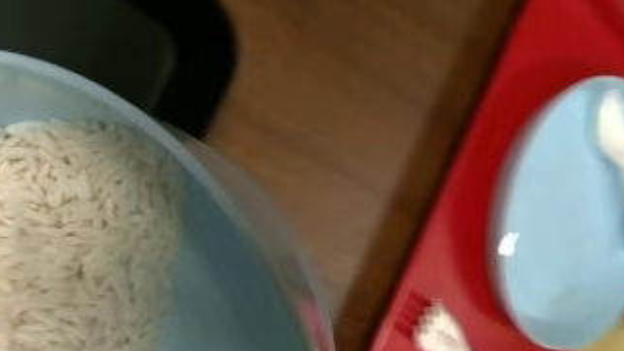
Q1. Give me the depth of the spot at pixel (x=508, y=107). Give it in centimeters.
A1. 37.9 cm

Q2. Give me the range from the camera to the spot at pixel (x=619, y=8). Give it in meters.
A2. 0.407 m

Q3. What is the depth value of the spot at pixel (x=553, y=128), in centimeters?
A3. 39.6 cm

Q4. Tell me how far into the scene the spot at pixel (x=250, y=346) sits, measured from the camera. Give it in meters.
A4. 0.123 m

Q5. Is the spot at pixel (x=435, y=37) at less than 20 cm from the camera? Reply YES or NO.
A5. NO

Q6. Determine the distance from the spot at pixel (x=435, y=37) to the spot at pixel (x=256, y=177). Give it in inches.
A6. 5.1 in

